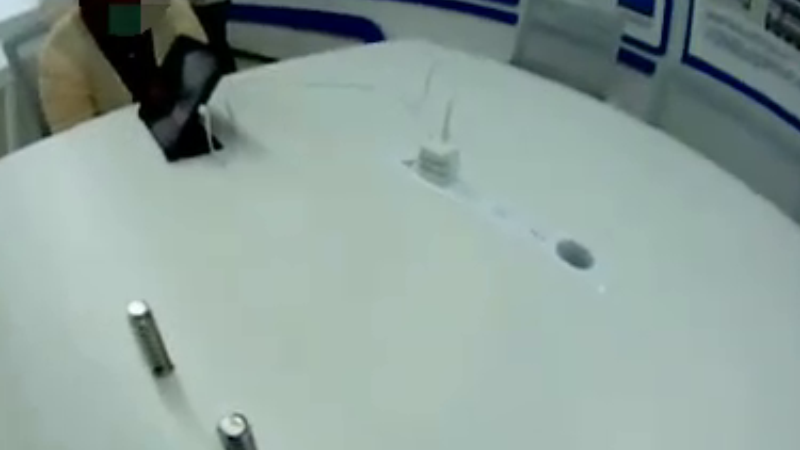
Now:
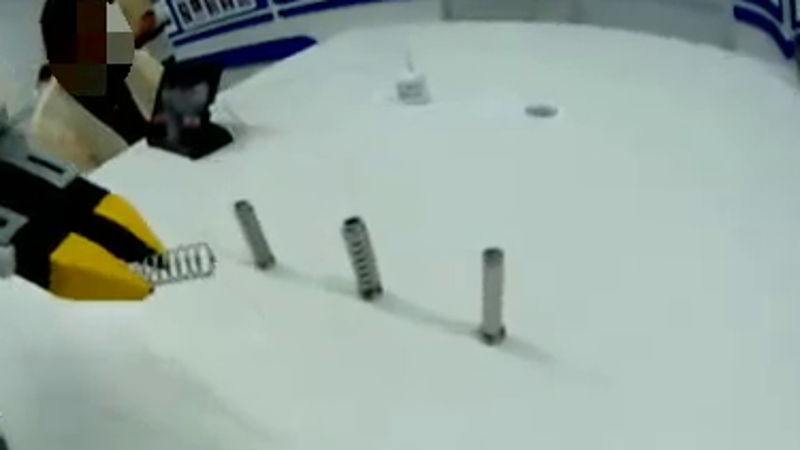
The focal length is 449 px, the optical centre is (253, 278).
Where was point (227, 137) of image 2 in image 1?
[210, 144]
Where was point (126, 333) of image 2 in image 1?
[3, 390]
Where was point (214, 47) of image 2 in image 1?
[275, 2]
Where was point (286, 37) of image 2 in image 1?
[351, 14]
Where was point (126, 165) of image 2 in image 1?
[107, 134]
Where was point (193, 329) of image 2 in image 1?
[60, 423]
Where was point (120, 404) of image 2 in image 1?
out of view
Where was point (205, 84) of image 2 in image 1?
[205, 76]
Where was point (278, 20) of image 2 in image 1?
out of view
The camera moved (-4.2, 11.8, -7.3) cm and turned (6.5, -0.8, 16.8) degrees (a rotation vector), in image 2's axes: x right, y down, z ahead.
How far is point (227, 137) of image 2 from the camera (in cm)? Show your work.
In image 1: (210, 144)
Lens distortion: small
Without the rotation = (210, 144) rotated by (-6.5, 0.8, -16.8) degrees = (189, 214)
Disparity in y = 214 - 137 = 77 px
Pixels from centre = 214 - 278 = -64 px
Depth = (focal length · move down - pixels from centre · move ahead) / disparity = (449 · 11.8 - (-64) · (-7.3)) / 77 = (5298.2 - 467.2) / 77 = 4831 / 77 = 62.7 cm
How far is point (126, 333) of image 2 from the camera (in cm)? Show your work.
In image 1: (3, 390)
Lens distortion: too large to triangulate
Depth by eye ≈ 34.7 cm
